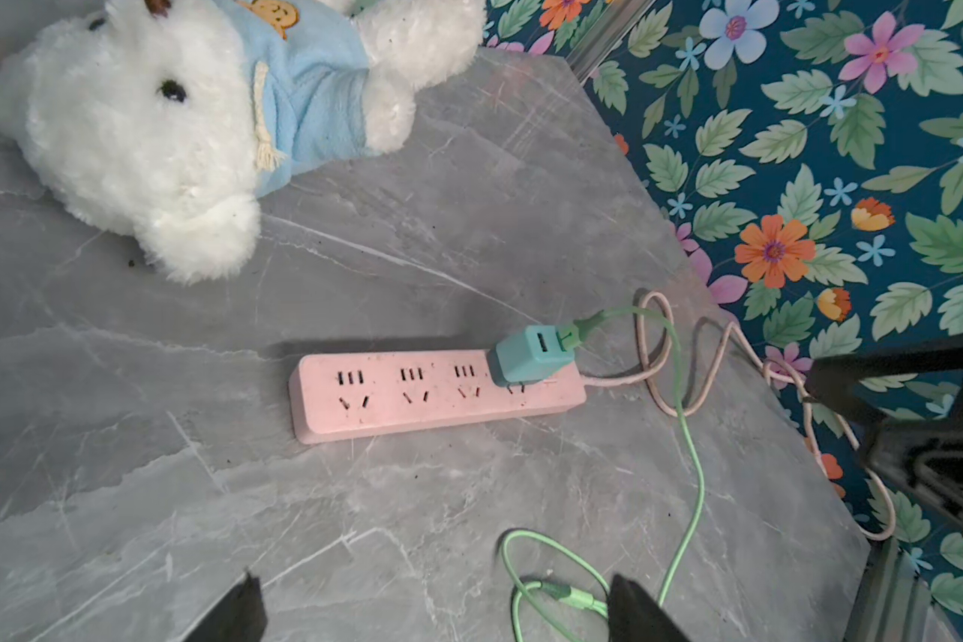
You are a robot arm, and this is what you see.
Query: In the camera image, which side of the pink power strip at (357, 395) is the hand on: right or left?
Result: right
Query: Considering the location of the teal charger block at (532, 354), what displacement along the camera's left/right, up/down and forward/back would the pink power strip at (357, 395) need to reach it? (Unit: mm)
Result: right 107mm / up 21mm / forward 29mm
